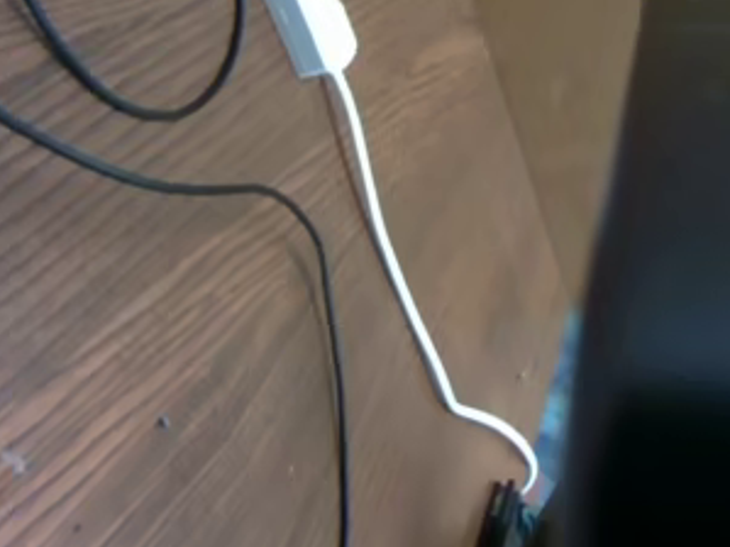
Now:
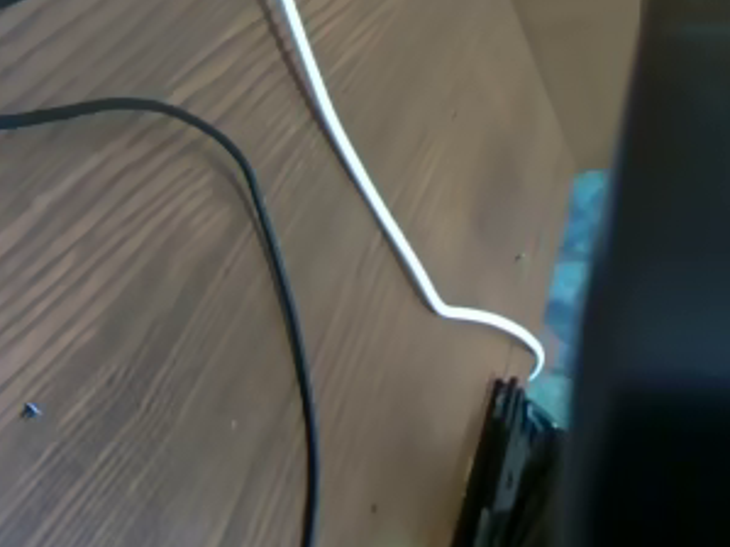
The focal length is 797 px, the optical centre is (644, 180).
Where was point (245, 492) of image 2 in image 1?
[295, 530]
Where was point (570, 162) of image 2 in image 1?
[564, 298]
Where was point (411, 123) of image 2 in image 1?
[437, 242]
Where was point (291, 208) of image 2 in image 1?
[345, 299]
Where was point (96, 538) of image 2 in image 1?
[192, 538]
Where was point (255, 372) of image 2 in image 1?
[310, 429]
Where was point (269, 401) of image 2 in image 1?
[318, 457]
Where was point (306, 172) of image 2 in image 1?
[357, 270]
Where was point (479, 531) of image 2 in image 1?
out of view
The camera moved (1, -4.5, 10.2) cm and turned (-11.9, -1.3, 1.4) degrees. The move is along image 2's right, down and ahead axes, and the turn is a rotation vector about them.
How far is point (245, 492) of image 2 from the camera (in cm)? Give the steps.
Match in image 1: (295, 530)
Lens distortion: small
Without the rotation = (295, 530) rotated by (11.9, 1.3, -1.4) degrees = (344, 352)
Shift in y = 352 − 492 = -140 px
Pixels from centre = 352 − 180 = 172 px
Depth = (focal length × move down − pixels from centre × move ahead) / shift = (797 × (-4.5) − 172 × 10.2) / (-140) = (-3586.5 − 1754.4) / (-140) = -5340.9 / (-140) = 38.1 cm
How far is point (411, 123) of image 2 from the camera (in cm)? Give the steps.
Match in image 1: (437, 242)
Lens distortion: small
Without the rotation = (437, 242) rotated by (11.9, 1.3, -1.4) degrees = (455, 81)
Shift in x = 455 − 411 = 44 px
Pixels from centre = 455 − 644 = -189 px
Depth = (focal length × move right − pixels from centre × move ahead) / shift = (797 × 1 − (-189) × 10.2) / 44 = (797 − (-1927.8)) / 44 = 2724.8 / 44 = 61.9 cm
